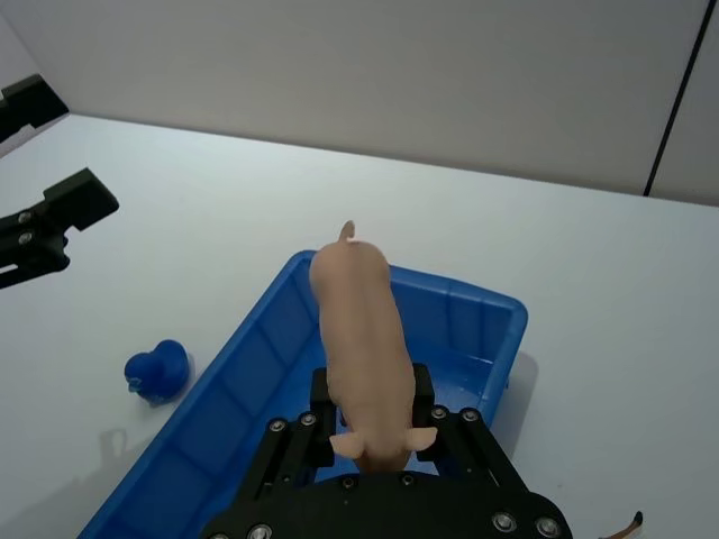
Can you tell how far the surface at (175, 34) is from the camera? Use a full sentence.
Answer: The surface at (175, 34) appears at a camera distance of 23.1 inches.
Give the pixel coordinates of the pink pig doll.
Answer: (360, 326)
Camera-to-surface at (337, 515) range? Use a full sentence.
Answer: The picture puts the surface at (337, 515) at a depth of 4.0 inches.
